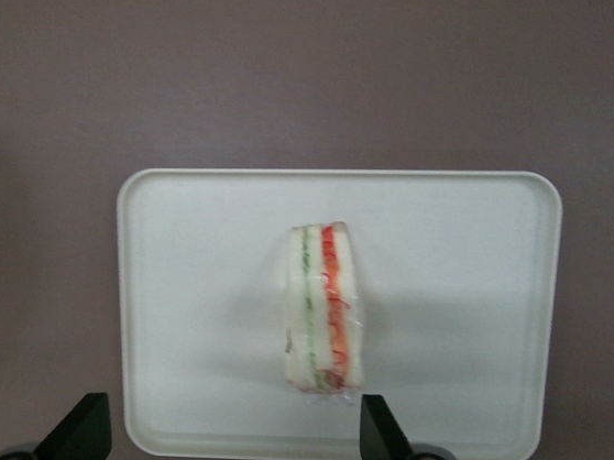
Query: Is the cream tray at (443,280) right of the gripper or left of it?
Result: right
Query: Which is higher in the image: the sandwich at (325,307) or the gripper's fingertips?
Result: the sandwich at (325,307)
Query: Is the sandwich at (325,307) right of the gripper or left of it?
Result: right
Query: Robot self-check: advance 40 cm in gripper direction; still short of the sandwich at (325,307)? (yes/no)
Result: no
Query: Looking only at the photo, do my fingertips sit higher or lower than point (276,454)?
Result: higher
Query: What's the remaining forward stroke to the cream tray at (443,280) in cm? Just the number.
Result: 21.3
